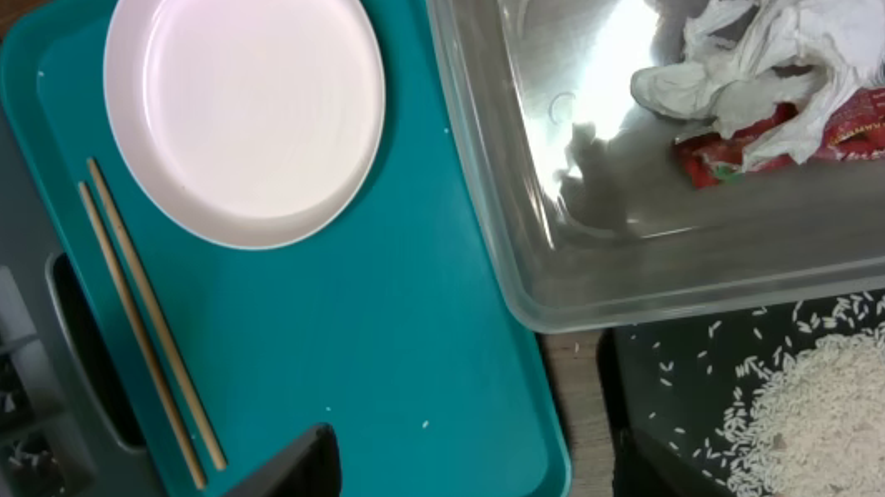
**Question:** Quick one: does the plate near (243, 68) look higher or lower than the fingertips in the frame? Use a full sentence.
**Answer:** The plate near (243, 68) is higher in the frame.

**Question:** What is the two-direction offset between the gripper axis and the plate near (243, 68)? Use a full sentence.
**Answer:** The in-plane displacement between the gripper axis and the plate amounts to 14.3 cm to the left and 4.0 cm up.

